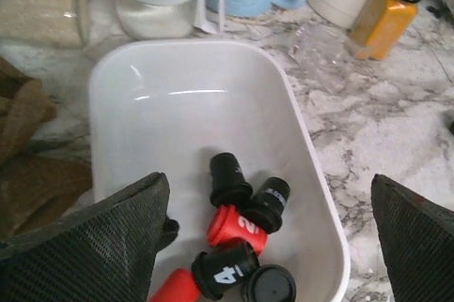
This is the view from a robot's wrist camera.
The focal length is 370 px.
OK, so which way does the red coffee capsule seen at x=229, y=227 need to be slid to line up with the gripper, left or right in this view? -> right
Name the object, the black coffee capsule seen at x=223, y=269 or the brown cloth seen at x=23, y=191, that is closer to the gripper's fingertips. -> the black coffee capsule
